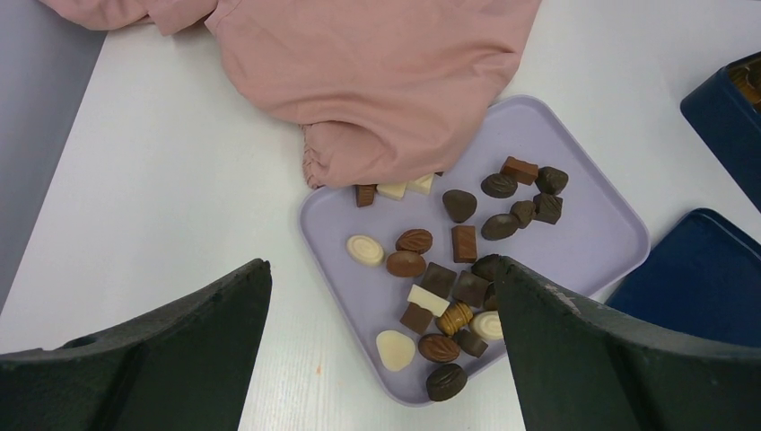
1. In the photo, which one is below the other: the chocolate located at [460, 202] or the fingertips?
The fingertips.
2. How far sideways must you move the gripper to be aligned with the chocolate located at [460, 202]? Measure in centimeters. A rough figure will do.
Right by 7 cm.
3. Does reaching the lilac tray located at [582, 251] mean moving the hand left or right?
Right.
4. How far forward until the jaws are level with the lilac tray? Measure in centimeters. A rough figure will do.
14 cm.
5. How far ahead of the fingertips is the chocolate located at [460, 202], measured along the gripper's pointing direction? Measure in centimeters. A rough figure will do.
17 cm.
